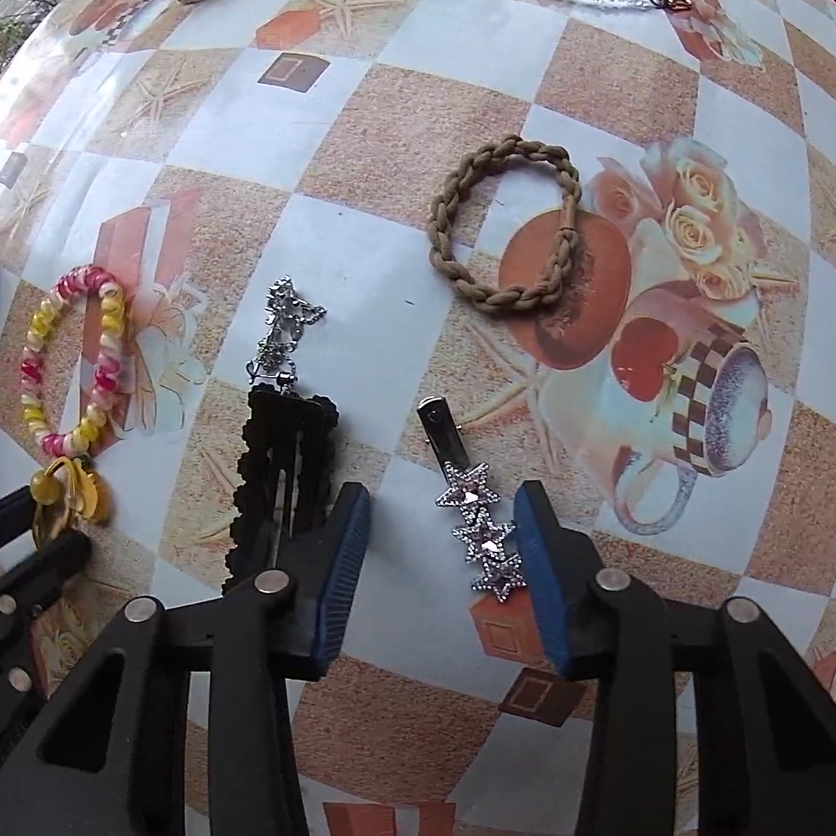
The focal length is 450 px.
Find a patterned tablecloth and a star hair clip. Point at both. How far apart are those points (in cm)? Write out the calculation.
Patterned tablecloth: at (379, 139), depth ≈ 14.0 cm
Star hair clip: at (478, 520), depth ≈ 12.5 cm
Gap in the image plane ≈ 12.8 cm
Depth gap = 14.0 - 12.5 = 1.5 cm
Distance = sqrt(gap in the image plane^2 + depth gap^2) = sqrt(12.8^2 + 1.5^2) = 12.9 cm
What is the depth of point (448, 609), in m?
0.124
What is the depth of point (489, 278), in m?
0.134
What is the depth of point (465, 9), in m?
0.147
